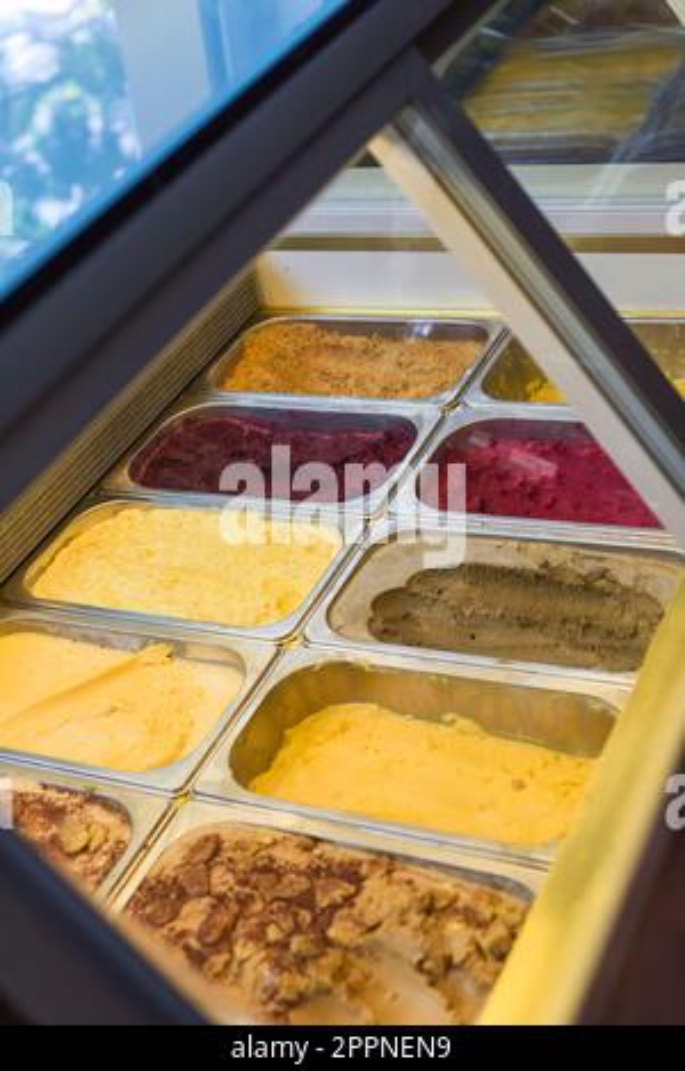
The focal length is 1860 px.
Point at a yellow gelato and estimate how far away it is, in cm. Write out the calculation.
Pixel: (428, 772)
Endpoints: (277, 754), (583, 795)
Apparent span = sqrt((583 - 277)**2 + (795 - 754)**2) = 309 px
Physical span ~ 27.1 cm
Distance from the camera = focal length * physical span / apparent span = 1860 * 27.1 / 309 = 163.1 cm
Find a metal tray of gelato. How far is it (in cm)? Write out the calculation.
Pixel: (325, 919)
Endpoints: (124, 887), (508, 946)
Apparent span = sqrt((508 - 124)**2 + (946 - 887)**2) = 389 px
Physical span ~ 30.3 cm
Distance from the camera = focal length * physical span / apparent span = 1860 * 30.3 / 389 = 144.9 cm
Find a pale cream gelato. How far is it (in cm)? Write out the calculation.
Pixel: (192, 565)
Endpoints: (39, 576), (329, 562)
Apparent span = sqrt((329 - 39)**2 + (576 - 562)**2) = 290 px
Physical span ~ 30.1 cm
Distance from the camera = focal length * physical span / apparent span = 1860 * 30.1 / 290 = 193.1 cm
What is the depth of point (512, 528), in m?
1.890
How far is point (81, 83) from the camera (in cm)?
160.3
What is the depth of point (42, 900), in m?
1.023
